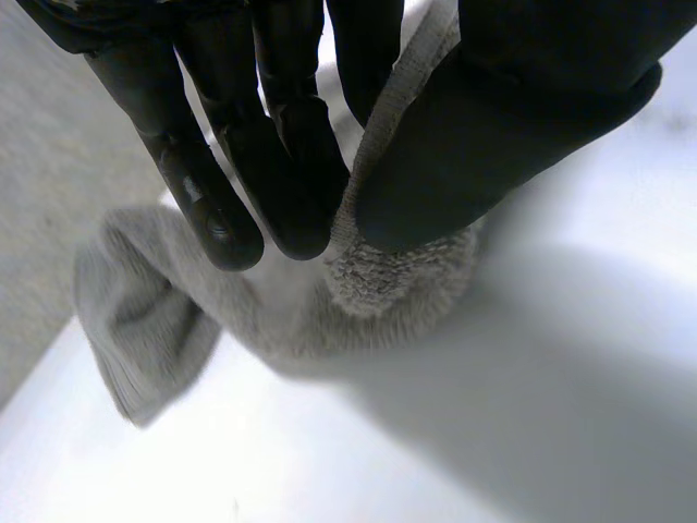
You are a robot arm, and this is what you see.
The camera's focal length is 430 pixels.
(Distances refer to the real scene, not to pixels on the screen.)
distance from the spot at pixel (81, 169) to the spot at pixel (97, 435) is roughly 0.414 m
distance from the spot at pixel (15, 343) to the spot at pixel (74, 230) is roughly 0.179 m
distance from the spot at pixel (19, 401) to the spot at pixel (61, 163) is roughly 0.331 m
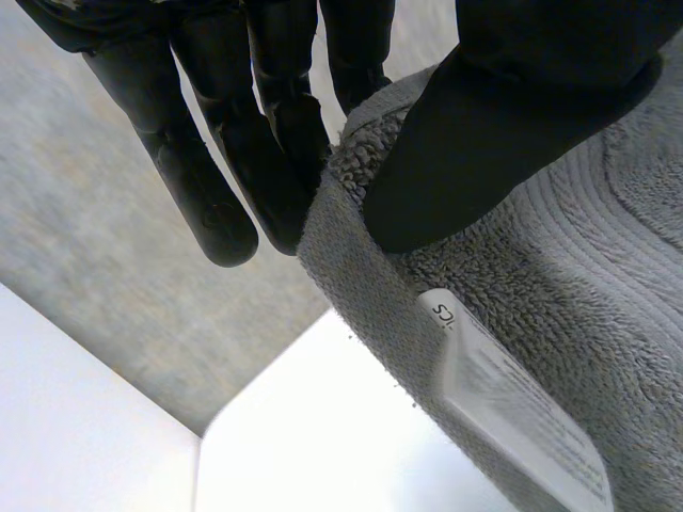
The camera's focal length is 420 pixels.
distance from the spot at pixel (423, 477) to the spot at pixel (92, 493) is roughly 0.343 m
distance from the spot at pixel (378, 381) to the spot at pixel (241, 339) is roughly 0.285 m
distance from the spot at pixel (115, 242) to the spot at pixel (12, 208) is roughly 0.131 m
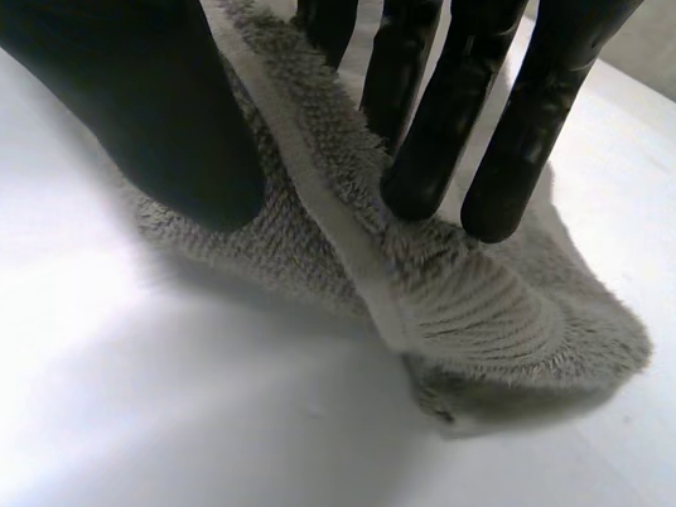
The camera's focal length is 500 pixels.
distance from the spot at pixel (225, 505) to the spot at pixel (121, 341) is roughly 0.070 m
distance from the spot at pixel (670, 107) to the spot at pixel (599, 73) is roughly 0.085 m
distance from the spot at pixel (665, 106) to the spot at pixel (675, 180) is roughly 0.248 m
